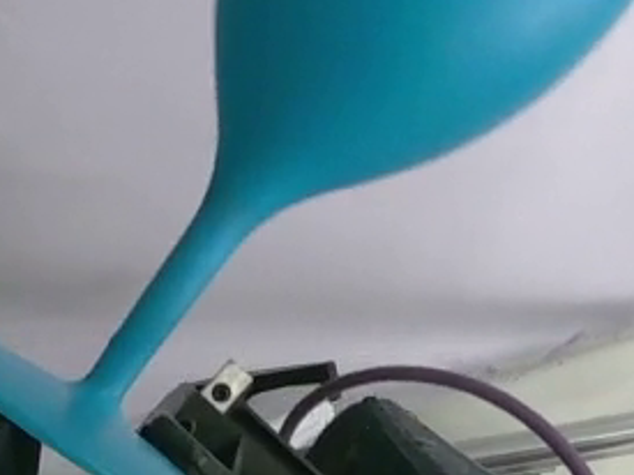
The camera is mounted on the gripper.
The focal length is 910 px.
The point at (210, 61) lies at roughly 77.6 centimeters from the camera.
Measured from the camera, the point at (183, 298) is 16.1 centimeters away.
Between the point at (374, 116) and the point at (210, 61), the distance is 64.0 centimeters.
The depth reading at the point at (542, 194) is 92.5 centimeters.
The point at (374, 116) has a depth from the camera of 15.8 centimeters.
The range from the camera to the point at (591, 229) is 95.9 centimeters.
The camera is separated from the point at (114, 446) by 14.0 centimeters.
